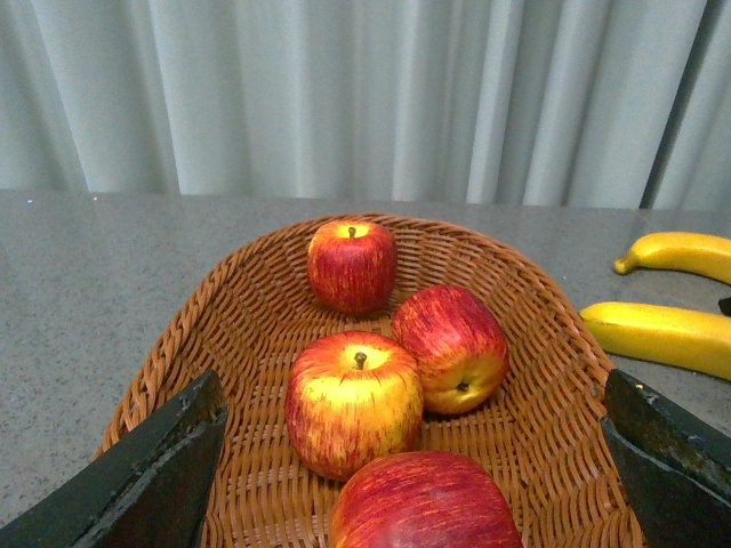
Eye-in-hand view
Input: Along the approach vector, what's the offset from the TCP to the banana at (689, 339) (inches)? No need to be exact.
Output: Roughly 7 inches ahead of the tips.
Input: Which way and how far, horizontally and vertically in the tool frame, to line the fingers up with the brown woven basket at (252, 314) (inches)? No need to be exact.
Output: Move the gripper 4 inches to the left and 5 inches down.
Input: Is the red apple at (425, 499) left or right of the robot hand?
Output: right
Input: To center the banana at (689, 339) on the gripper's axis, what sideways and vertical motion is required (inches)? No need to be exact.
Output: The in-plane displacement from the gripper axis to the banana at (689, 339) amounts to 9 inches to the right and 5 inches down.
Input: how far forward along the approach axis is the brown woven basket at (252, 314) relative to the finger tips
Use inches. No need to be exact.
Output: Around 8 inches to go.
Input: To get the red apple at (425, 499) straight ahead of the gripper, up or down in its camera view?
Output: In the picture, down.
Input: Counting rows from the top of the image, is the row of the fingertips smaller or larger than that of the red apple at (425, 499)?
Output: The row number is smaller for the fingertips.
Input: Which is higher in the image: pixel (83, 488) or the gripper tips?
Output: The gripper tips are higher in the image.
